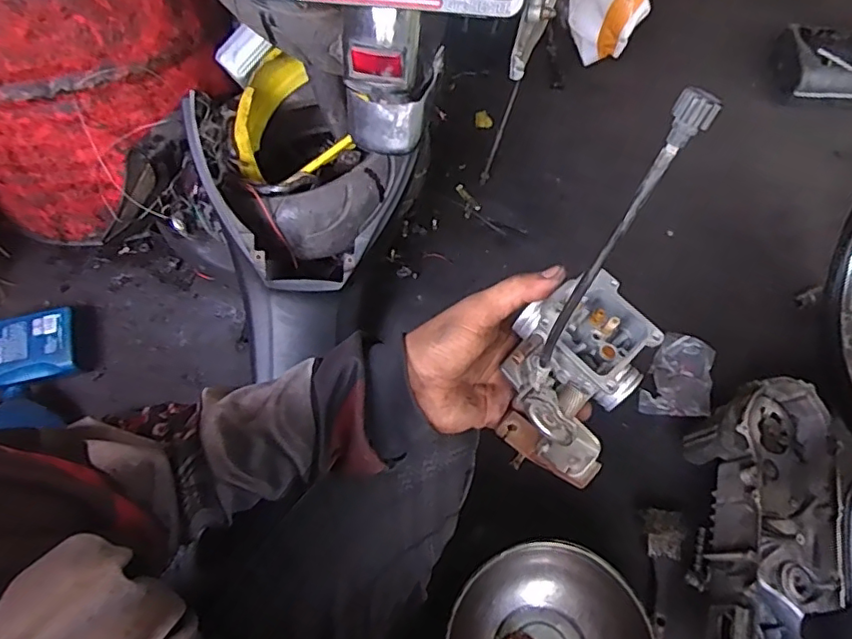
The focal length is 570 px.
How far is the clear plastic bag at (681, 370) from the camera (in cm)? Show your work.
Opposite edges: (676, 333), (676, 416)
Physical span ~ 13.4 cm
Span in pixels = 416 - 333 = 83 px
Depth = focal length * physical span / span in pixels = 570 * 13.4 / 83 = 92.0 cm
